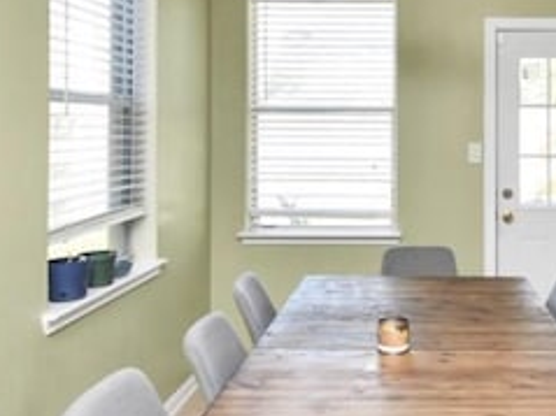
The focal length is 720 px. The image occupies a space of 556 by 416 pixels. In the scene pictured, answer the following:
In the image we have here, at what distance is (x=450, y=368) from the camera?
6.22 feet

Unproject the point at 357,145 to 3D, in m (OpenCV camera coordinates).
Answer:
(0.48, -0.38, 4.25)

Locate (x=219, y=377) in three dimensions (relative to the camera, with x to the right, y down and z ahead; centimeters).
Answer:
(-14, 46, 211)

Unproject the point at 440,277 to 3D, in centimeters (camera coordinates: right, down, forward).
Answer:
(70, 30, 304)

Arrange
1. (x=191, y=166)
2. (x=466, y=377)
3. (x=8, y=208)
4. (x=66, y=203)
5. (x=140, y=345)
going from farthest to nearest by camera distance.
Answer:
(x=191, y=166), (x=140, y=345), (x=66, y=203), (x=8, y=208), (x=466, y=377)

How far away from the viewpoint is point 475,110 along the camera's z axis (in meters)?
4.05

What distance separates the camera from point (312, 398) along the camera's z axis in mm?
1740

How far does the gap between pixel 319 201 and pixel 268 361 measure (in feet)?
7.73

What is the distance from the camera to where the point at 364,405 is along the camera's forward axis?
1.67 meters

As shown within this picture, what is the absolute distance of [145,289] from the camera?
11.2 ft

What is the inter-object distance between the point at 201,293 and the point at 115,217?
1139 mm

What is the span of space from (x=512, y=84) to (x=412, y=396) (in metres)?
2.77

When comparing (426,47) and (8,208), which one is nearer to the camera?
(8,208)

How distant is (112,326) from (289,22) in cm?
208

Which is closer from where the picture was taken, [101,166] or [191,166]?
[101,166]

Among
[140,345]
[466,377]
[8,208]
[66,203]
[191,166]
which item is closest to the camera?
[466,377]

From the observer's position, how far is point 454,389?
1.74 metres

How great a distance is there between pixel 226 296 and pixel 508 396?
2.84m

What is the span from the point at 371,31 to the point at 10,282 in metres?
2.57

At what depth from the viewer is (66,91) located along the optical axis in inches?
107

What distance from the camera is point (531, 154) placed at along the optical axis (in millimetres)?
4035

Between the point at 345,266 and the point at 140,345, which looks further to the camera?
the point at 345,266

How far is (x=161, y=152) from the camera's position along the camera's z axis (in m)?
3.60
